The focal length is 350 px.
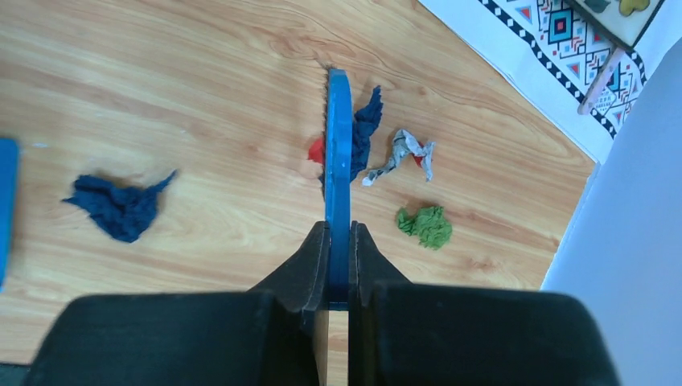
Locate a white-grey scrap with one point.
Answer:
(398,158)

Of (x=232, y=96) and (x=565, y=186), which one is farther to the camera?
(x=565, y=186)

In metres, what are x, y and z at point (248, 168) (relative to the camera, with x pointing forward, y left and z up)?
(0.335, 0.086, 0.022)

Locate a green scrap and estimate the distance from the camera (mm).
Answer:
(426, 226), 361 mm

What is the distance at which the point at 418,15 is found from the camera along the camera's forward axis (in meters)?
0.34

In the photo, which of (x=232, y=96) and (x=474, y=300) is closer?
(x=474, y=300)

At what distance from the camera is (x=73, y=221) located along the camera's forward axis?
1.016ft

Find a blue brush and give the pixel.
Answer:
[338,153]

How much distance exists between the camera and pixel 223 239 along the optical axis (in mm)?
346

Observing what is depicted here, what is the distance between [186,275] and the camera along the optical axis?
0.34 meters

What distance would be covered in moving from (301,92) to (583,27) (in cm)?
32.7

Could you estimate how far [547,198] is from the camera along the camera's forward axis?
16.90 inches

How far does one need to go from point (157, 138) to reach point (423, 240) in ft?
0.92

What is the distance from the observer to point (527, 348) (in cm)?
3.0

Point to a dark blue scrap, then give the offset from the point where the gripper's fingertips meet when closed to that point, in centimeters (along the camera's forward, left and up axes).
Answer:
(119,206), offset (15.8, 19.0, 0.4)

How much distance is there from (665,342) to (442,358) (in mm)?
508

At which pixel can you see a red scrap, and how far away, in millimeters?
(317, 149), 342 millimeters

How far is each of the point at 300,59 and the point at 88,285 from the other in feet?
0.96

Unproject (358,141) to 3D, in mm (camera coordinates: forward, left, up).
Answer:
(332, -20, 48)

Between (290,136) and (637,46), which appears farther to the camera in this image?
(637,46)

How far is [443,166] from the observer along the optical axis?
0.39 m

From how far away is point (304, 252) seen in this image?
10.4 centimetres
